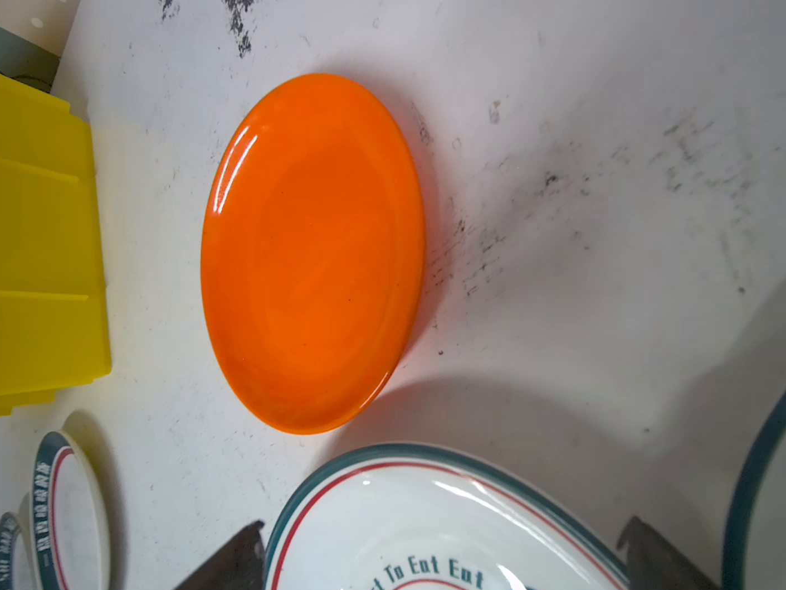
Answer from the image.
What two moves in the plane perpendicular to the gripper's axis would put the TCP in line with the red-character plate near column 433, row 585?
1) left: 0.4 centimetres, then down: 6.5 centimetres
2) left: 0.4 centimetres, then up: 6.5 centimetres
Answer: 1
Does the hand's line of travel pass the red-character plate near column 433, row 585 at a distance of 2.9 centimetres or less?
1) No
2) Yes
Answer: 1
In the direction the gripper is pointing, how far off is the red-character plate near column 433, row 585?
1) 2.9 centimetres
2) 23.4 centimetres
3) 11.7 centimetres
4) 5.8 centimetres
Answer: 1
